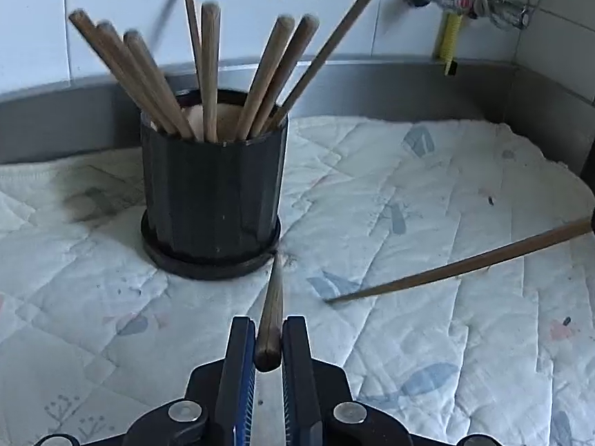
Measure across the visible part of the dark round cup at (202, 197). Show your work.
True size ≈ 9.5 cm
Edge pixels: (145, 196), (278, 200)
Size in pixels = √((278 − 145)² + (200 − 196)²) = 133 px
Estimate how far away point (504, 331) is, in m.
0.28
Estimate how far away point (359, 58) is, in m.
0.45
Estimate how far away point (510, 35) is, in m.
0.56
